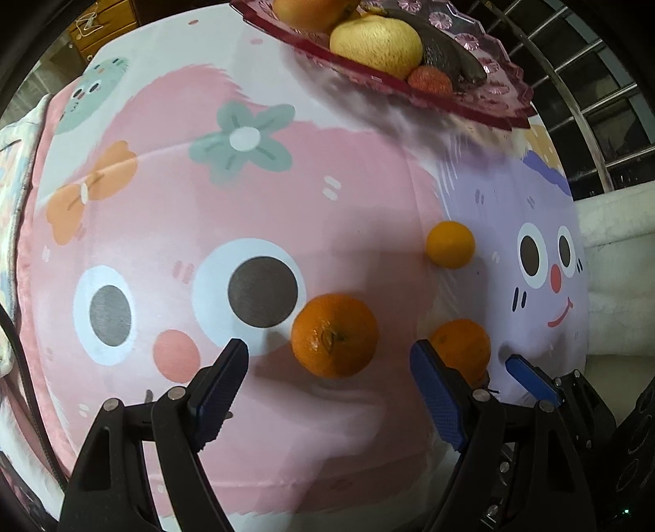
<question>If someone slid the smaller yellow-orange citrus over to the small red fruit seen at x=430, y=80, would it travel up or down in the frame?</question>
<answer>up</answer>
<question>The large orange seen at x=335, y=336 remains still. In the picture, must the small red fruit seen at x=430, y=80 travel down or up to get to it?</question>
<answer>down</answer>
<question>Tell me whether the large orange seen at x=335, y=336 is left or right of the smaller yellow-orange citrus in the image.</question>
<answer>left</answer>
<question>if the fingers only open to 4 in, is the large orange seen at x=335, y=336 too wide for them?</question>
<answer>No.</answer>
